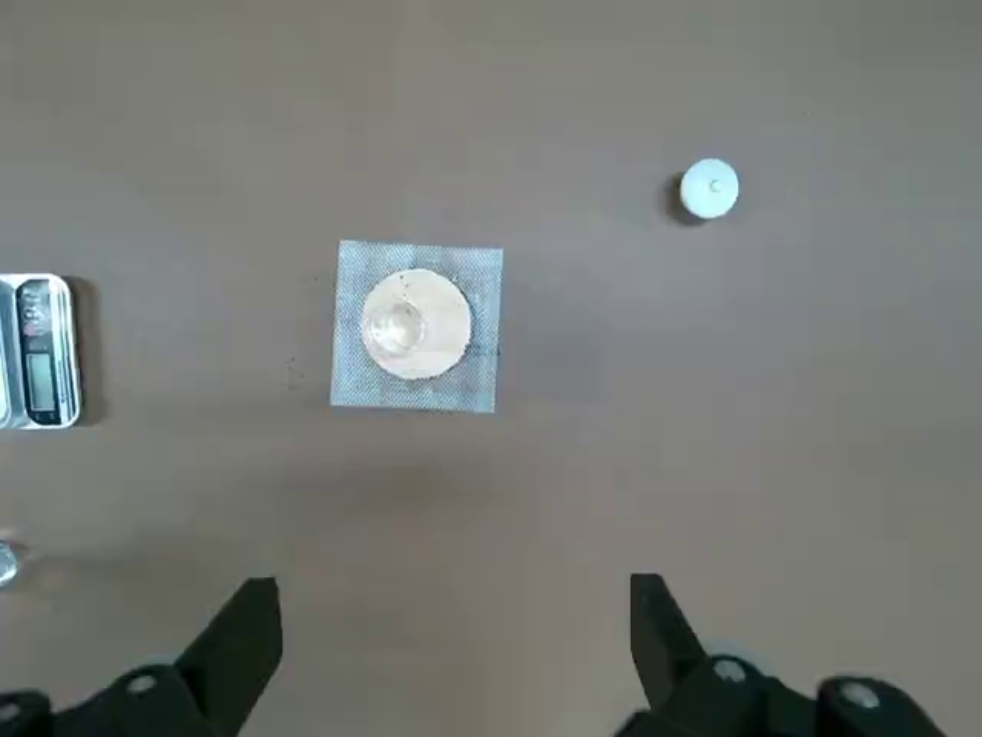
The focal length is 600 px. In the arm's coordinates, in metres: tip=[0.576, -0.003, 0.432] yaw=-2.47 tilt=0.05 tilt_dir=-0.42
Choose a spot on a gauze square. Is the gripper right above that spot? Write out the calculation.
Gauze square: pixel (473, 384)
Spot straight below the gripper: (492, 413)
Offset right in the picture ≈ -0.015 m
Offset up in the picture ≈ 0.022 m
Picture right, in the arm's axes = (cos(yaw), sin(yaw)) = (cos(-2.47), sin(-2.47)) = (-0.783, -0.622)
Picture up, in the arm's axes = (-sin(yaw), cos(yaw)) = (0.622, -0.783)
Move = offset right × picture right + offset up × picture up = -0.015 × (-0.783, -0.622) + 0.022 × (0.622, -0.783) = (0.025, -0.008) m
Target = tip + move = (0.576, -0.003) + (0.025, -0.008) = (0.601, -0.011) m
Distance to move = √(0.025² + (-0.008)²) = 0.026 m
Lined up (within 0.02 m)? 0.026 ≥ 0.02, so no
